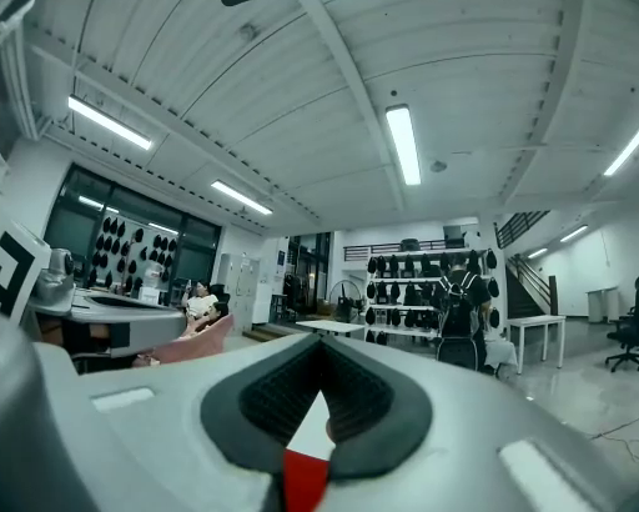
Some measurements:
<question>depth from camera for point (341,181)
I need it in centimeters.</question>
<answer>286.2 centimeters</answer>
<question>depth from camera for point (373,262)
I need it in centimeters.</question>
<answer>307.4 centimeters</answer>
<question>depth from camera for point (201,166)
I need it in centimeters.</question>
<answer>258.9 centimeters</answer>
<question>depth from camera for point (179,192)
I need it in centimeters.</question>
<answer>331.2 centimeters</answer>
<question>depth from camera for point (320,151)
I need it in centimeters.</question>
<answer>224.0 centimeters</answer>
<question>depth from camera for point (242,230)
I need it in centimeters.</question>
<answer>478.5 centimeters</answer>
